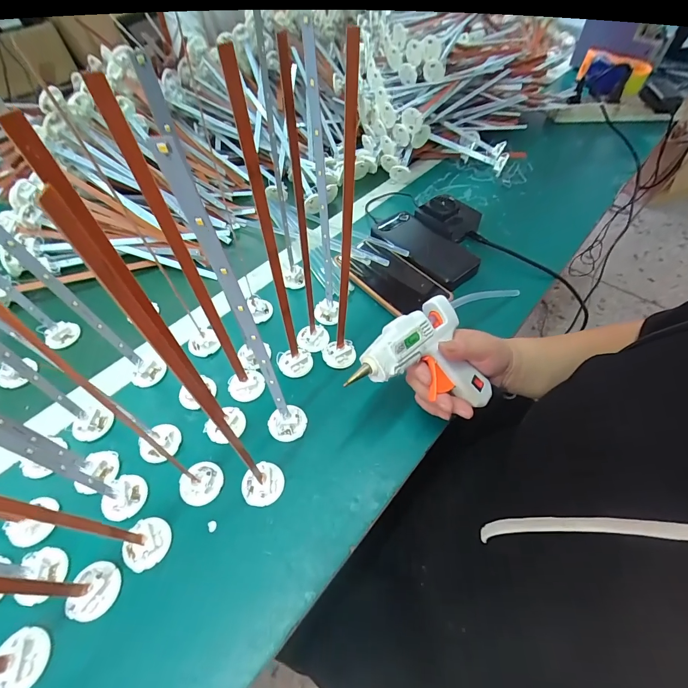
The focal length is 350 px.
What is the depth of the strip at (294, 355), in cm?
29.5
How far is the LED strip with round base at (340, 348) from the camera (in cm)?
30.3
